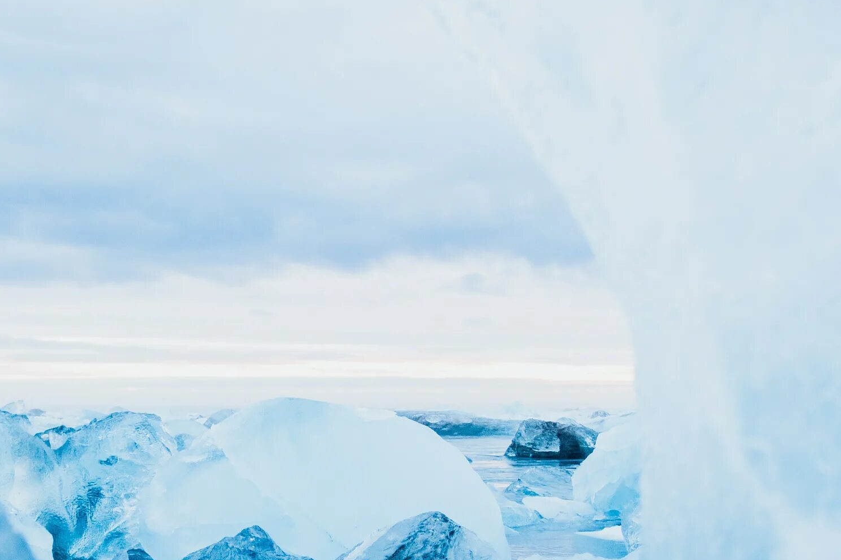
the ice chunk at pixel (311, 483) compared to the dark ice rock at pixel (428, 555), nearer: dark ice rock
